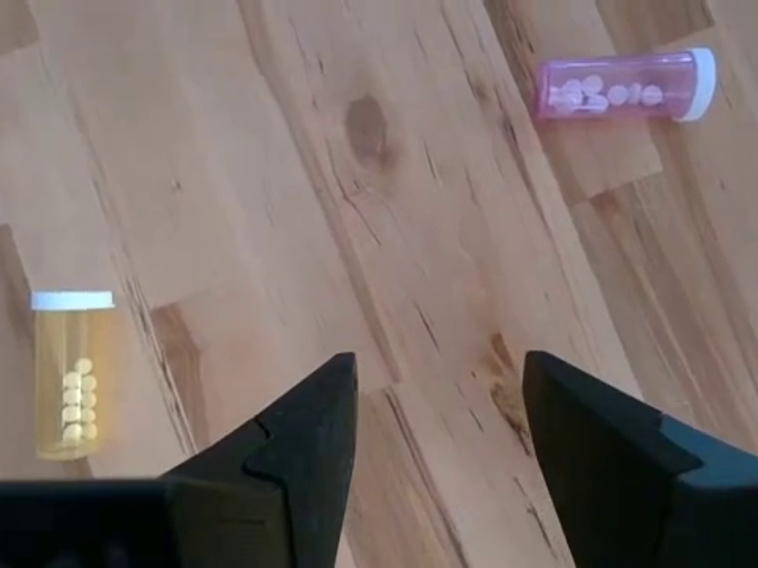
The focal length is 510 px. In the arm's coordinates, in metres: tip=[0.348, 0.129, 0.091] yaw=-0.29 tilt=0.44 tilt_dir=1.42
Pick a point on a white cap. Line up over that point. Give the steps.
White cap: pixel (703, 56)
Where the gripper would land: (442, 348)
Gap right in the picture ≈ 0.097 m
Gap up in the picture ≈ 0.109 m
Picture right, in the arm's axes = (cos(yaw), sin(yaw)) = (cos(-0.29), sin(-0.29)) = (0.958, -0.286)
Picture up, in the arm's axes = (-sin(yaw), cos(yaw)) = (0.286, 0.958)
Move = gap right × picture right + gap up × picture up = 0.097 × (0.958, -0.286) + 0.109 × (0.286, 0.958) = (0.124, 0.077) m
New position = tip + move = (0.348, 0.129) + (0.124, 0.077) = (0.472, 0.206) m
Distance to move = √(0.124² + 0.077²) = 0.146 m
Already lined up (within 0.02 m)? 0.146 ≥ 0.02, so no
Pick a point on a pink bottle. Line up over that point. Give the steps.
Pink bottle: pixel (662, 84)
Where the gripper would land: (442, 348)
Gap right in the picture ≈ 0.089 m
Gap up in the picture ≈ 0.107 m
Picture right, in the arm's axes = (cos(yaw), sin(yaw)) = (cos(-0.29), sin(-0.29)) = (0.958, -0.286)
Picture up, in the arm's axes = (-sin(yaw), cos(yaw)) = (0.286, 0.958)
Move = gap right × picture right + gap up × picture up = 0.089 × (0.958, -0.286) + 0.107 × (0.286, 0.958) = (0.116, 0.077) m
New position = tip + move = (0.348, 0.129) + (0.116, 0.077) = (0.464, 0.206) m
Distance to move = √(0.116² + 0.077²) = 0.139 m
Already lined up (within 0.02 m)? 0.139 ≥ 0.02, so no
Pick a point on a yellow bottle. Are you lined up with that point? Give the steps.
Yellow bottle: pixel (76, 365)
Where the gripper would land: (442, 348)
Gap right in the picture ≈ -0.146 m
Gap up in the picture ≈ -0.008 m
Picture right, in the arm's axes = (cos(yaw), sin(yaw)) = (cos(-0.29), sin(-0.29)) = (0.958, -0.286)
Picture up, in the arm's axes = (-sin(yaw), cos(yaw)) = (0.286, 0.958)
Move = gap right × picture right + gap up × picture up = -0.146 × (0.958, -0.286) + (-0.008) × (0.286, 0.958) = (-0.142, 0.034) m
New position = tip + move = (0.348, 0.129) + (-0.142, 0.034) = (0.206, 0.163) m
Distance to move = √((-0.142)² + 0.034²) = 0.146 m
Lined up (within 0.02 m)? 0.146 ≥ 0.02, so no
